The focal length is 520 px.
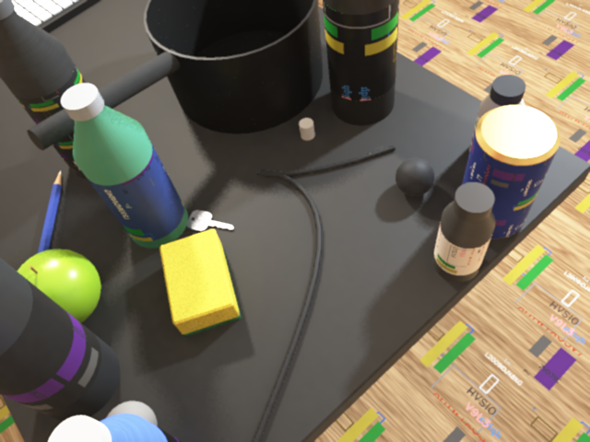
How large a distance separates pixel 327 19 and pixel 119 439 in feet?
1.363

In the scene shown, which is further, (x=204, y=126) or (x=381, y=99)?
(x=204, y=126)

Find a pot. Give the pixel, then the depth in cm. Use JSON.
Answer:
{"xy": [221, 82], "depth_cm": 55.8}

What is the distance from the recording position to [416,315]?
476 millimetres

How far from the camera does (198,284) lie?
18.98 inches

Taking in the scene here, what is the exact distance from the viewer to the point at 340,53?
0.534 m

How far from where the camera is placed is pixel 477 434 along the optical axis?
99.1 cm

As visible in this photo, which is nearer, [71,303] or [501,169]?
[501,169]

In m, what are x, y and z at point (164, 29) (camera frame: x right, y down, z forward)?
(-0.162, -0.238, 0.640)

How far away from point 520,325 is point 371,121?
2.330 feet

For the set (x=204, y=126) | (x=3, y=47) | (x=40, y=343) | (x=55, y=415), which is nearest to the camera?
(x=40, y=343)

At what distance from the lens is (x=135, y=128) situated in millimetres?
455

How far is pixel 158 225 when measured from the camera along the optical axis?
0.522 m

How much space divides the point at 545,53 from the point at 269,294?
1392 millimetres

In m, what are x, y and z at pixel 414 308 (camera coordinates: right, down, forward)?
(0.111, 0.081, 0.480)

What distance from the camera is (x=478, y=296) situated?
1.142m

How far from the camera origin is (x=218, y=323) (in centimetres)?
49.0

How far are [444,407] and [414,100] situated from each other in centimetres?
67.0
